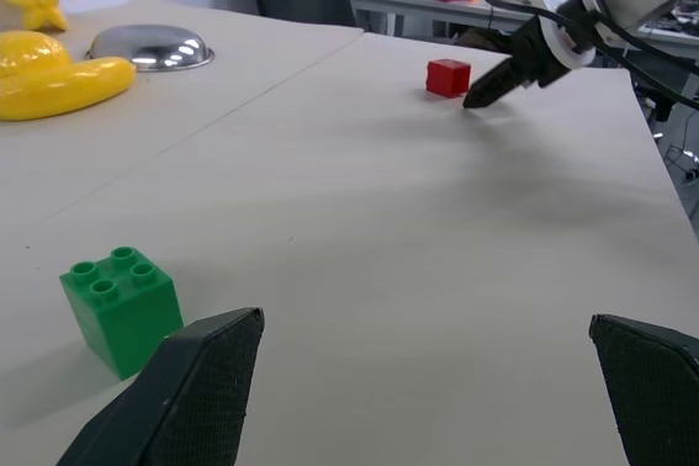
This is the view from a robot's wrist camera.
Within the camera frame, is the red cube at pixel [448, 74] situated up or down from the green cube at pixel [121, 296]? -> Up
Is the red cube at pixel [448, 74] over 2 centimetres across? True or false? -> True
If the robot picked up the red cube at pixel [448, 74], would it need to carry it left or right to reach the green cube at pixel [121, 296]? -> Left
